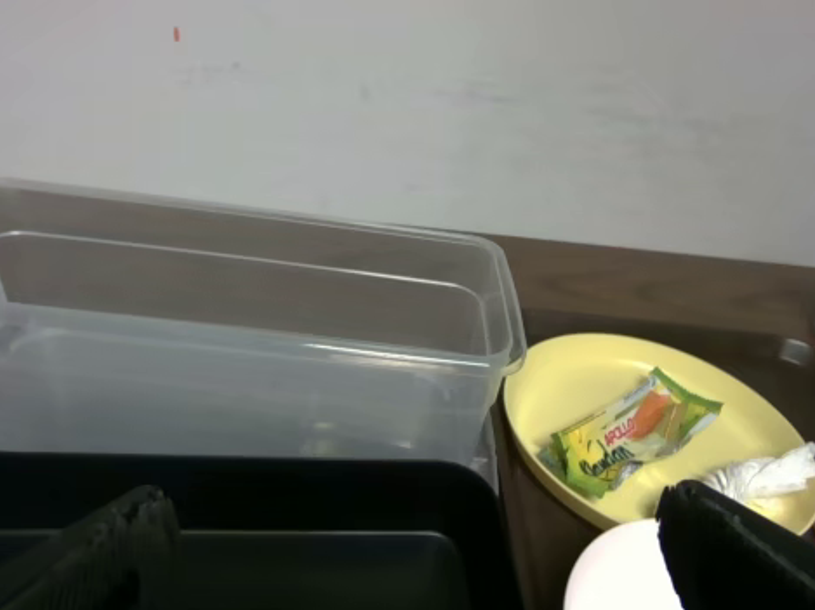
Q: Find the left/right offset of the black tray at (327, 541) relative to the tips of the gripper. Give it in centimetres. Roughly is fine. Use a full sentence.
A: The side offset from the fingertips to the black tray at (327, 541) works out to 4 cm to the left.
Q: I need to center on the plate at (581, 367). Shift left or right? Use a full sentence.
A: For alignment with the plate at (581, 367), the direction of travel is right.
Q: find the forward offset of the black tray at (327, 541) from the fingertips along the gripper's pointing direction
Give it in centimetres. Roughly is fine. Use a full sentence.
A: Measured along the approach axis, the fingertips are short of the black tray at (327, 541) by 12 cm.
Q: I'm the arm. In my wrist camera, how far is the black tray at (327, 541) above or below where I'm pointing (centimetres)? Roughly is fine. Use a full sentence.
A: In the gripper's frame, the black tray at (327, 541) sits relative to its pointing line, up or down, at 14 cm down.
Q: Report the distance the plate at (581, 367) lies ahead of the fingertips along the gripper's heading. Give it in centimetres. Roughly is fine. Use a full sentence.
A: The axial distance from the jaws to the plate at (581, 367) is 27 cm.
